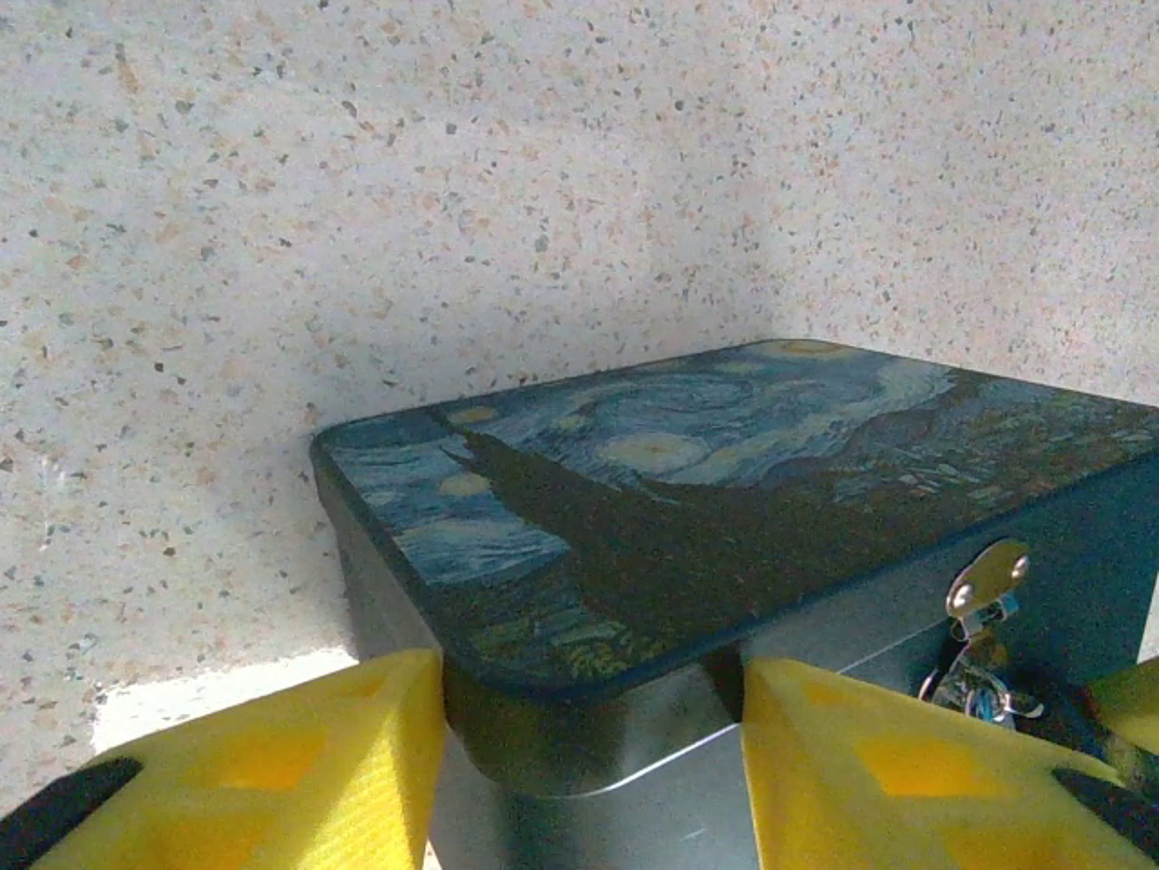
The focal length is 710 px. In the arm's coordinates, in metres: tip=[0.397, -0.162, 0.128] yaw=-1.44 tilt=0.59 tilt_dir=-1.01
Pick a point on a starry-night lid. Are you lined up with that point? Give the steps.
Starry-night lid: at (589, 526)
Going straight down, the gripper lands at: (588, 693)
Offset right in the image ≈ 0.015 m
Offset up in the image ≈ 0.013 m
Image right, in the arm's axes = (cos(yaw), sin(yaw)) = (cos(-1.44), sin(-1.44)) = (0.130, -0.991)
Image up, in the arm's axes = (-sin(yaw), cos(yaw)) = (0.991, 0.130)
Move = offset right × image right + offset up × image up = 0.015 × (0.130, -0.991) + 0.013 × (0.991, 0.130) = (0.015, -0.013) m
Goal = tip + move = (0.397, -0.162) + (0.015, -0.013) = (0.412, -0.175) m
Distance to move = √(0.015² + (-0.013)²) = 0.01985 m
Lined up (within 0.02 m)? 0.01985 < 0.02, so yes
